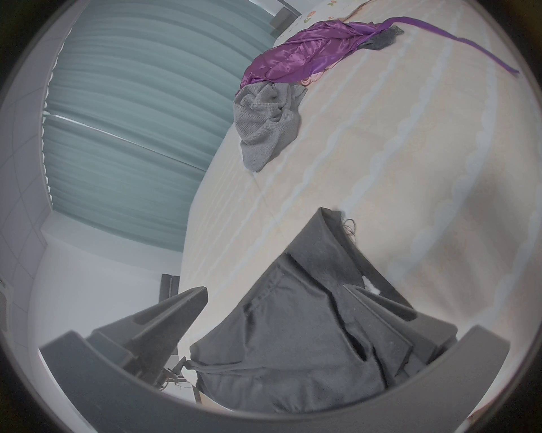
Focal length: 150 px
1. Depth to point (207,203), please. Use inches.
about 26.7 inches
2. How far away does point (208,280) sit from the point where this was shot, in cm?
about 38.8 centimetres
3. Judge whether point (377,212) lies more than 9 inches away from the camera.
no
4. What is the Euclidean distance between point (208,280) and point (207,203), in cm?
about 40.2 centimetres
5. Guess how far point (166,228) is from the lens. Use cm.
about 187.1 centimetres
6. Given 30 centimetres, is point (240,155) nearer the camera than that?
no
